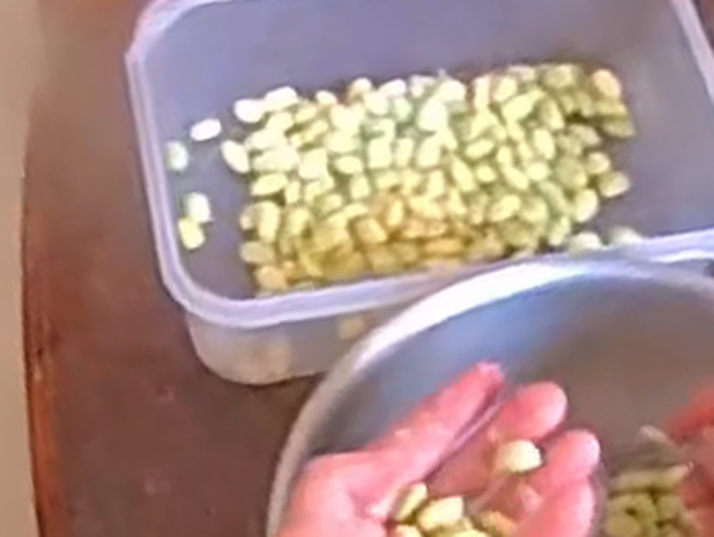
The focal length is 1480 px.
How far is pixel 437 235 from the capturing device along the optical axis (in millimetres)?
589

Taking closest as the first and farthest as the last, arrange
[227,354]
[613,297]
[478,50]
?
1. [613,297]
2. [227,354]
3. [478,50]

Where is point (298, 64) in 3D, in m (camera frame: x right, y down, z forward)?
(-0.026, -0.088, 0.649)

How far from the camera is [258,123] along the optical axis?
62.3 cm

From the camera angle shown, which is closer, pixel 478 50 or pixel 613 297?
pixel 613 297

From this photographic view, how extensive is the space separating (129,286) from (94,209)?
38 mm

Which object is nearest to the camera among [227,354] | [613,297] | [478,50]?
[613,297]

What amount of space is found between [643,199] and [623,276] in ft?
0.394

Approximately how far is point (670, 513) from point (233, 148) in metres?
0.227

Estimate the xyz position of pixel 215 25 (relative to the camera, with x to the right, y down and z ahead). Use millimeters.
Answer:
(-61, -103, 637)

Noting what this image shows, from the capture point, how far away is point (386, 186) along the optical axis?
0.600 m

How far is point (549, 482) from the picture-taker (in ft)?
1.391

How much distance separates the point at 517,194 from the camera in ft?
1.994

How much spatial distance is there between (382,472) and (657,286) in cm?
13.9

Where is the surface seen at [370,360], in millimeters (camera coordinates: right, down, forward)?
(4, 30, 488)

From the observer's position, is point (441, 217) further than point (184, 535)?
Yes

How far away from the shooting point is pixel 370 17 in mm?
648

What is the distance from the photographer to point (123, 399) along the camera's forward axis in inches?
22.39

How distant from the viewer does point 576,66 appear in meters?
0.648

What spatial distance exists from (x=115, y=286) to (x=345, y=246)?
94 millimetres

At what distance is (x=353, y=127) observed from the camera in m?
0.614

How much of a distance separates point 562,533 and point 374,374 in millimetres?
99
